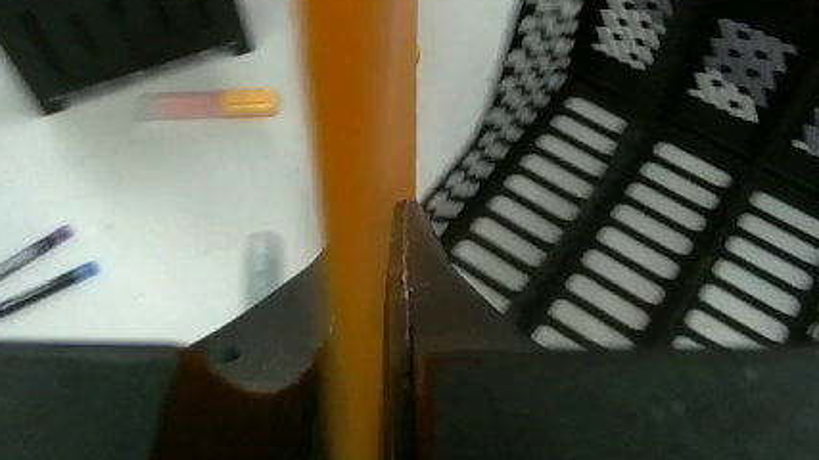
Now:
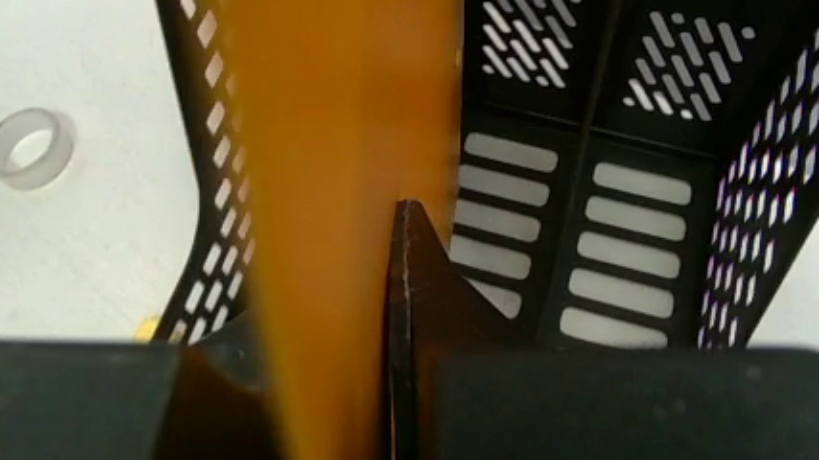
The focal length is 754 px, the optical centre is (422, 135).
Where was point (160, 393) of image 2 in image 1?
on the gripper
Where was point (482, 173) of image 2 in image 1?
[666, 173]
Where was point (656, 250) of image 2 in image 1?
[792, 266]
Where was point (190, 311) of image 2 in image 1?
[447, 190]
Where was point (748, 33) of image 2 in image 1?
out of view
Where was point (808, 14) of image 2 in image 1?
out of view
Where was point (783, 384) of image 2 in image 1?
on the gripper
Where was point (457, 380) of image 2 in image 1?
on the gripper
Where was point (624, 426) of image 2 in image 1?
on the gripper
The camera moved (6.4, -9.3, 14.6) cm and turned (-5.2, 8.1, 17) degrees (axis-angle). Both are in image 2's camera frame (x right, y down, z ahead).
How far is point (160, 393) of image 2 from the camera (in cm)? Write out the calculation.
Match in image 1: it moves with the camera, so can't triangulate
Depth: about 4.0 cm
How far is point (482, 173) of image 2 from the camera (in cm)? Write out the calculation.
Match in image 1: (666, 173)
Lens distortion: small
Corrected for the turn = (666, 173) rotated by (5.2, -8.1, -17) degrees = (545, 50)
Parallax in y = 50 - 173 = -123 px
Pixels from centre = 50 - 135 = -85 px
Depth = (focal length * move down - pixels from centre * move ahead) / parallax = (754 * (-9.3) - (-85) * 14.6) / (-123) = (-7012.2 - (-1241)) / (-123) = -5771.2 / (-123) = 46.9 cm
